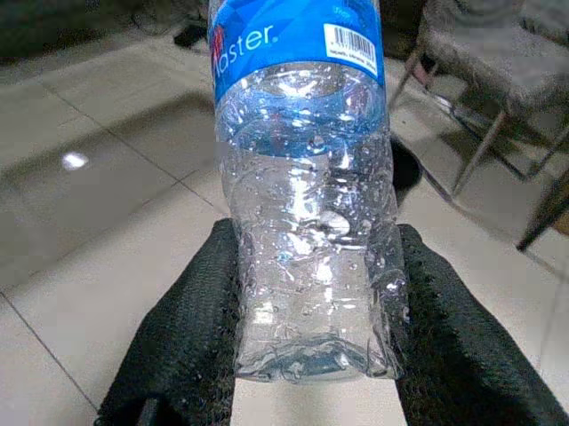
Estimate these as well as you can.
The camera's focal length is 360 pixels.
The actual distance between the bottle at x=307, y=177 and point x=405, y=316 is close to 0.037 meters.
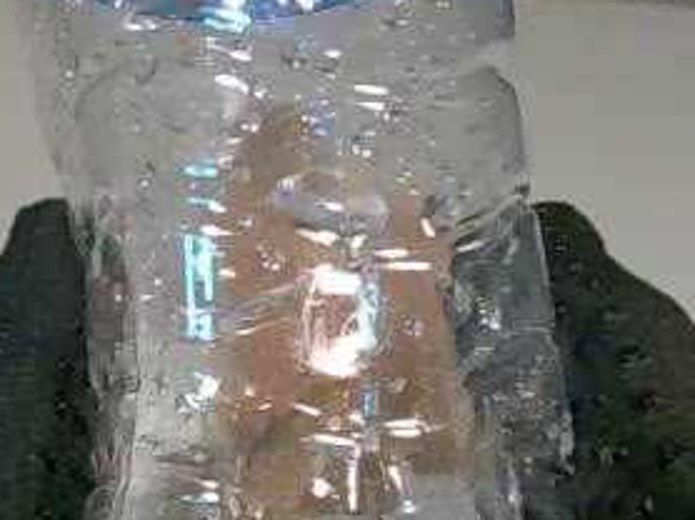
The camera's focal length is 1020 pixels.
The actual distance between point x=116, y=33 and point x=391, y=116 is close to 0.024 meters.
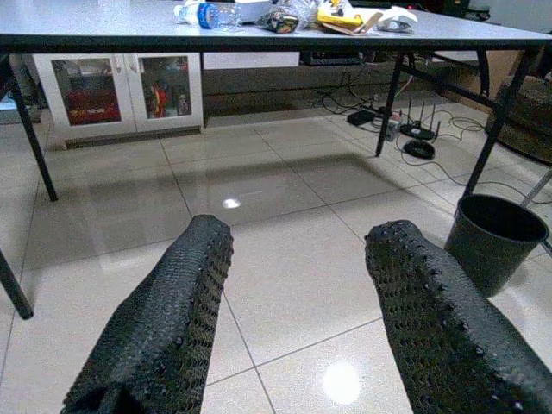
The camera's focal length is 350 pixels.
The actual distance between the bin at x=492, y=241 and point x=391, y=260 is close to 0.959 meters.
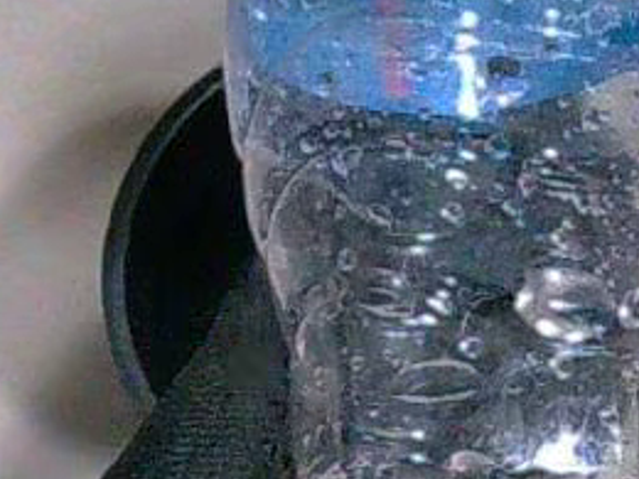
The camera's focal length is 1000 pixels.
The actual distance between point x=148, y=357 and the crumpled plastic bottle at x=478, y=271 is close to 0.379 meters.
